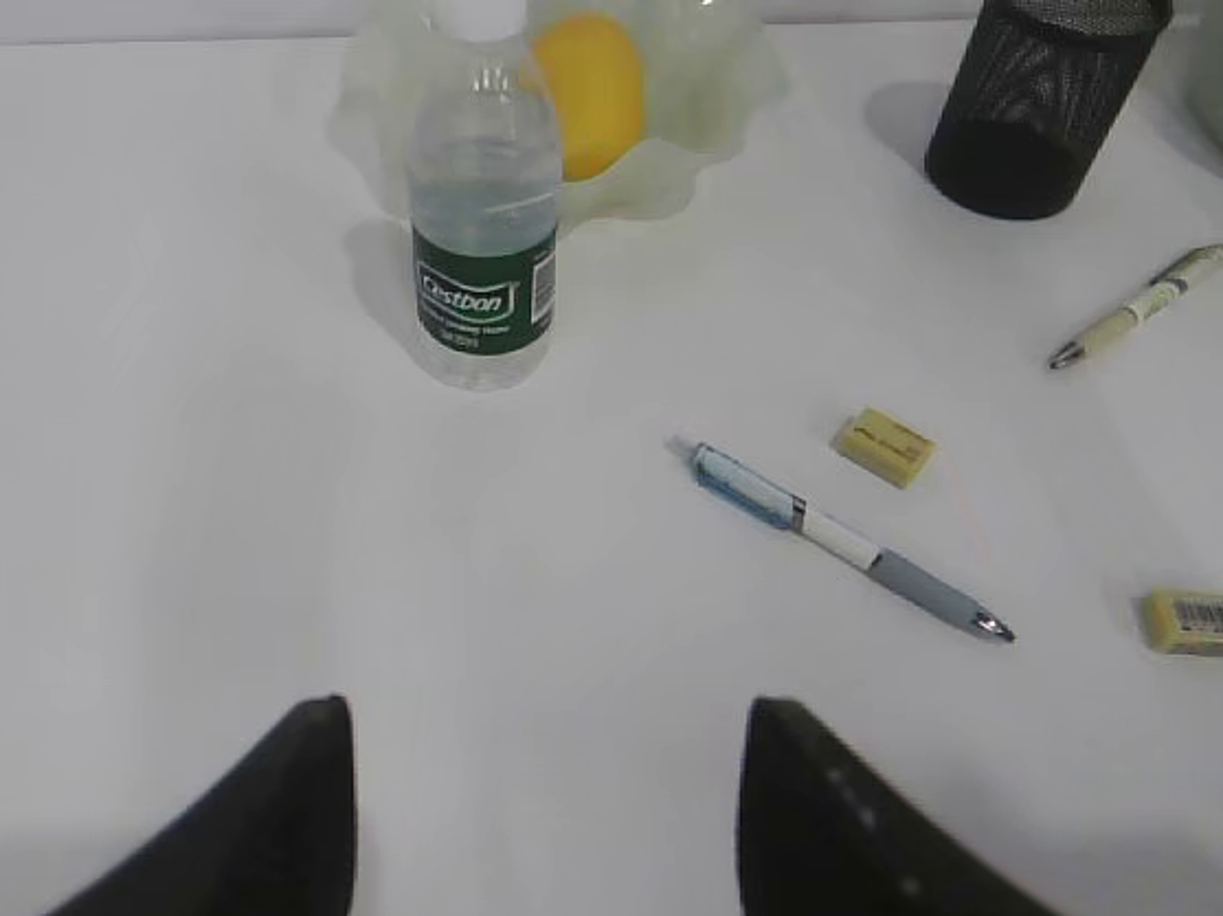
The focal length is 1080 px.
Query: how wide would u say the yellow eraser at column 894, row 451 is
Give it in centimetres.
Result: 3.4 centimetres
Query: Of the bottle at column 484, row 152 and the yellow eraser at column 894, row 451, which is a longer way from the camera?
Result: the yellow eraser
